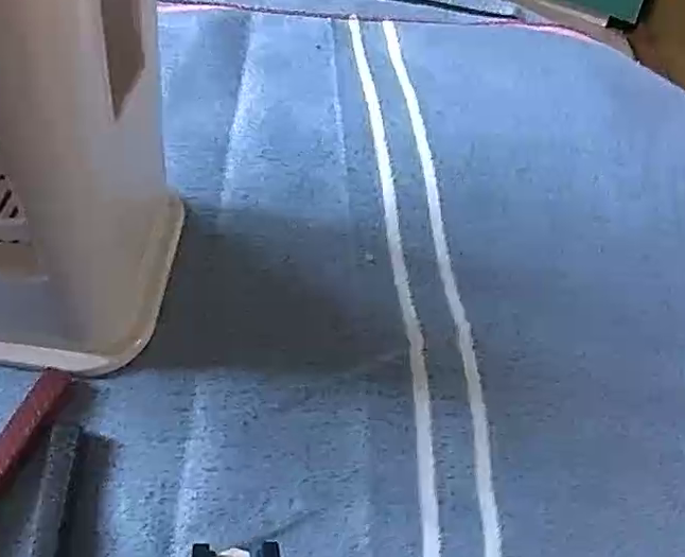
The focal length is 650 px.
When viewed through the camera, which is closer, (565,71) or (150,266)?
(150,266)

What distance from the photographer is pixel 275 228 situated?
0.182 m

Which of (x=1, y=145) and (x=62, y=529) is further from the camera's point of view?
(x=62, y=529)

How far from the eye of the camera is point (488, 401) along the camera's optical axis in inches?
6.12

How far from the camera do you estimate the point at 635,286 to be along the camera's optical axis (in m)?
0.189

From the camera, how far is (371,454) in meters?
0.143

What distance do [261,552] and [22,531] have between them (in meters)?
0.054

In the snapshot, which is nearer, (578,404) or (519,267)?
(578,404)

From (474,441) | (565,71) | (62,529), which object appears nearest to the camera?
(62,529)

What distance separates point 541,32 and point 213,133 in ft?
0.508

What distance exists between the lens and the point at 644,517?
0.142m

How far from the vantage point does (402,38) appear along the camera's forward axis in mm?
249

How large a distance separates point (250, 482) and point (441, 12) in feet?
0.706

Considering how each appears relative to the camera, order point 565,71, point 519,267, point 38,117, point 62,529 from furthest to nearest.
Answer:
point 565,71
point 519,267
point 62,529
point 38,117

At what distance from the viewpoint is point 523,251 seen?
0.189m

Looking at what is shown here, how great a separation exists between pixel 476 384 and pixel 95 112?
10.7cm

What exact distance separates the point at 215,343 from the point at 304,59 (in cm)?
12.7

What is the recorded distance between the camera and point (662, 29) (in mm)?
1397

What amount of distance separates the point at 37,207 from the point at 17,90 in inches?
1.00

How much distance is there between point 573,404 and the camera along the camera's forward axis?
0.159 metres

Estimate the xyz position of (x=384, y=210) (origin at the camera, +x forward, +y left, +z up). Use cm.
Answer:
(19.1, -1.2, 2.0)

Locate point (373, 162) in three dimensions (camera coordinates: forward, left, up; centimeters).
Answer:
(20.3, -1.0, 3.6)

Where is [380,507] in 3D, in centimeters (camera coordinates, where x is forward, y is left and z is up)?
(13.5, -0.9, -4.8)
